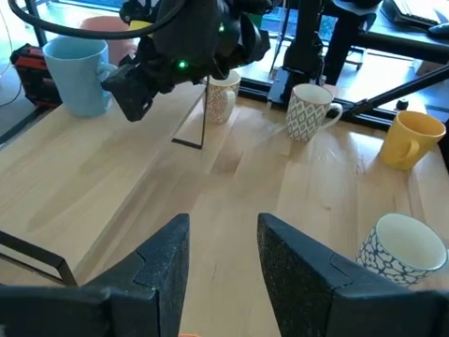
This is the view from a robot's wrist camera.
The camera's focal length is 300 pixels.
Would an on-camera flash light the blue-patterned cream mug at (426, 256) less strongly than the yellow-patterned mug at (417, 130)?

no

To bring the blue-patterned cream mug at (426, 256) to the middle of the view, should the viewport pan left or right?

right

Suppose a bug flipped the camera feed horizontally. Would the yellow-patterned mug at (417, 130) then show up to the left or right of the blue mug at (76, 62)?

left

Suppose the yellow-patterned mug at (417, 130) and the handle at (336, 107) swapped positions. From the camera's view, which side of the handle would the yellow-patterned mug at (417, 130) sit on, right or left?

left

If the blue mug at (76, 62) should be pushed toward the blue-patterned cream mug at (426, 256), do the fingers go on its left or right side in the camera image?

left

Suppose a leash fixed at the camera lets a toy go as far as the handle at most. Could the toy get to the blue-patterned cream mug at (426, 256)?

yes

